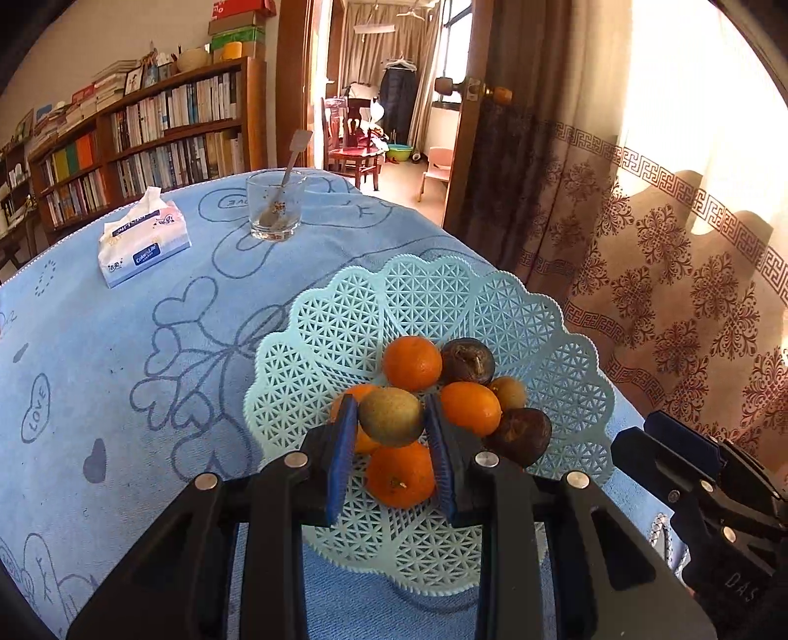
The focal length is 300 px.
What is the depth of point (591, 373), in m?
0.166
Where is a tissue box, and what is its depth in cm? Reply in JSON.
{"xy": [143, 241], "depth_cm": 25.9}
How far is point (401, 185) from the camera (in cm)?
293.3
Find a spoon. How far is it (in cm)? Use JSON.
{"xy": [274, 207], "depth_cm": 31.2}
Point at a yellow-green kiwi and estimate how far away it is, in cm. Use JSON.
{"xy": [391, 416], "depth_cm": 11.4}
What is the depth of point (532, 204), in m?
0.827
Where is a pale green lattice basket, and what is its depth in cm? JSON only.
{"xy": [443, 305], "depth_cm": 23.2}
